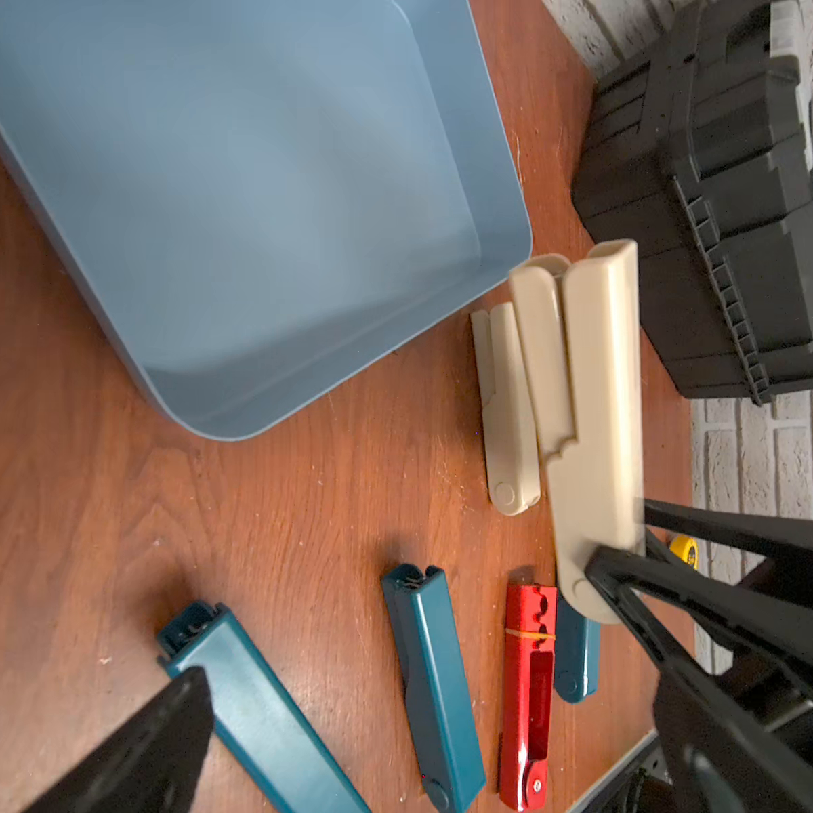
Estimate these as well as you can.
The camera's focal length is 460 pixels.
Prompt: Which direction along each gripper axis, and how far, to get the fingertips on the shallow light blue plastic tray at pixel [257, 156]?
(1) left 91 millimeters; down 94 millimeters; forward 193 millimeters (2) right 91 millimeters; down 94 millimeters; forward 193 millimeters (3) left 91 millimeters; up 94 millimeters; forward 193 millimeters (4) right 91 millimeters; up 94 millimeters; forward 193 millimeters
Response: 3

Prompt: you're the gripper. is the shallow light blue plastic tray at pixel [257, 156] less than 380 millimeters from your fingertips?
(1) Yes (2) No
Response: 1

